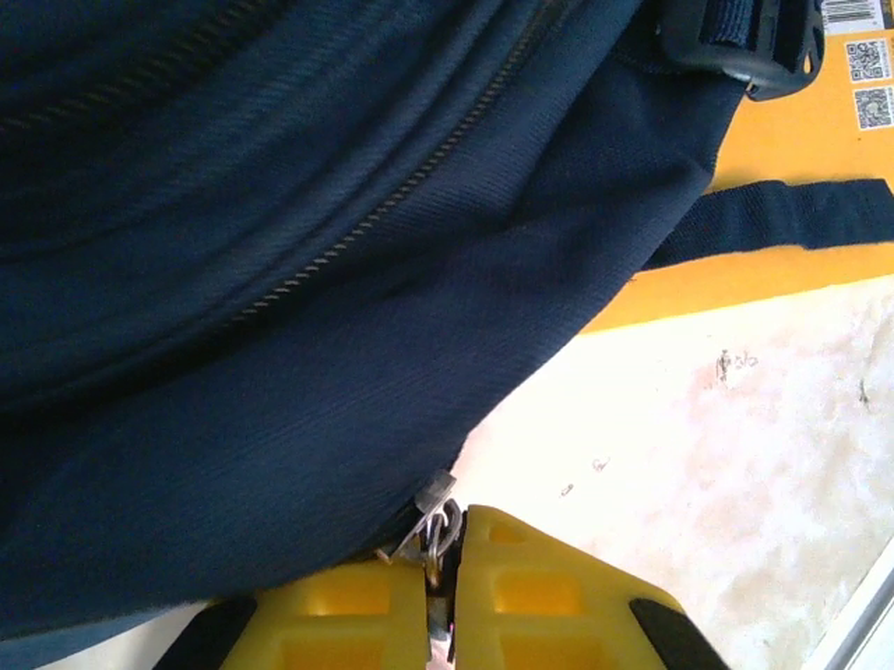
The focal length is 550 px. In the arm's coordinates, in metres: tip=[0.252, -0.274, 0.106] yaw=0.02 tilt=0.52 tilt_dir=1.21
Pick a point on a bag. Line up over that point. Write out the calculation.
Bag: at (249, 383)
Spot straight below the gripper: (384, 448)
Error right in the image ≈ -0.029 m
Error up in the image ≈ 0.028 m
Image right, in the arm's axes = (cos(yaw), sin(yaw)) = (cos(0.02), sin(0.02)) = (1.000, 0.020)
Image up, in the arm's axes = (-sin(yaw), cos(yaw)) = (-0.020, 1.000)
Move = error right × image right + error up × image up = -0.029 × (1.000, 0.020) + 0.028 × (-0.020, 1.000) = (-0.030, 0.027) m
New position = tip + move = (0.252, -0.274) + (-0.030, 0.027) = (0.222, -0.247) m
Distance to move = √((-0.030)² + 0.027²) = 0.040 m
Lined up already (within 0.02 m)? 0.040 ≥ 0.02, so no
